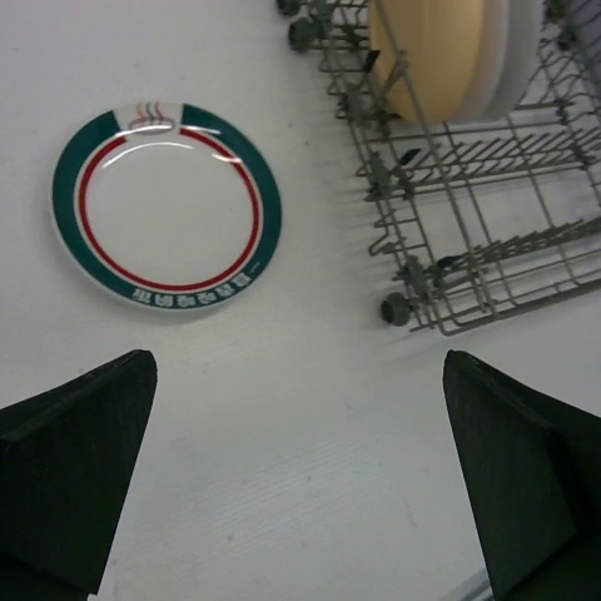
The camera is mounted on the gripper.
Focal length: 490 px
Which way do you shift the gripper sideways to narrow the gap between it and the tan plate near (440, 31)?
Right
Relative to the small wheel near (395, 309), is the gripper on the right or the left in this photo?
Left
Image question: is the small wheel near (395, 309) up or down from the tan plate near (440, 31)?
Down
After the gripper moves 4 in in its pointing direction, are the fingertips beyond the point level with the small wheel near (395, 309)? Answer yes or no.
No
